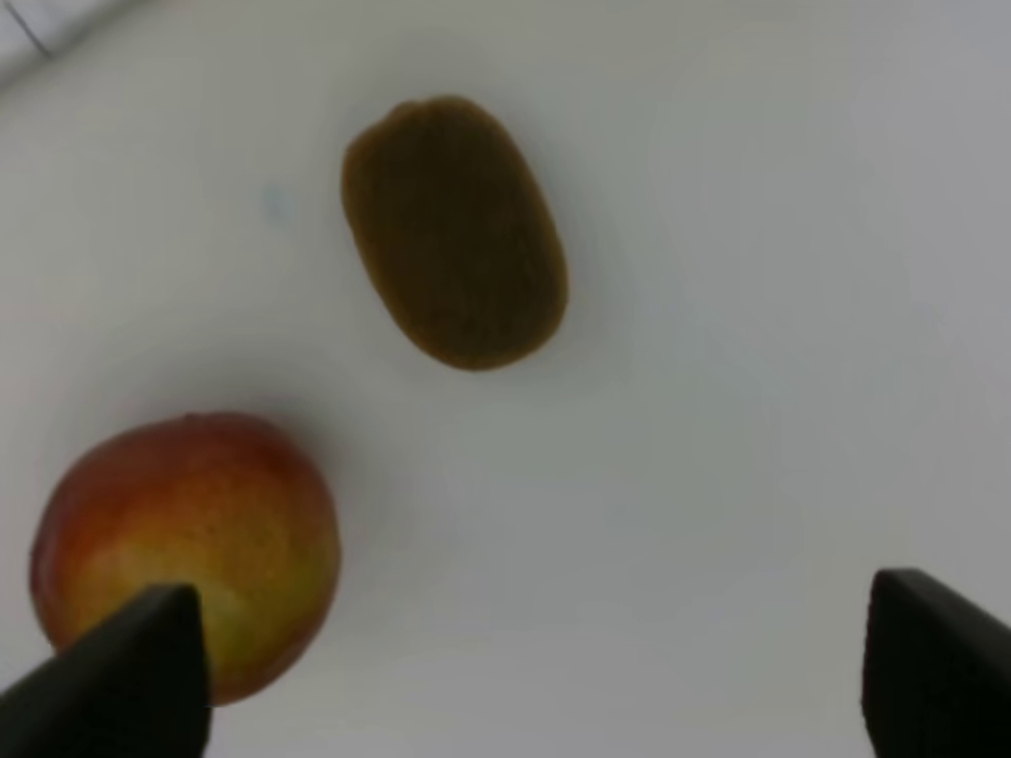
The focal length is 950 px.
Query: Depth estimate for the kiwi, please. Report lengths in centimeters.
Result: 26.0 centimetres
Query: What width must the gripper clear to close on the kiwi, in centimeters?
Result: 5.6 centimetres
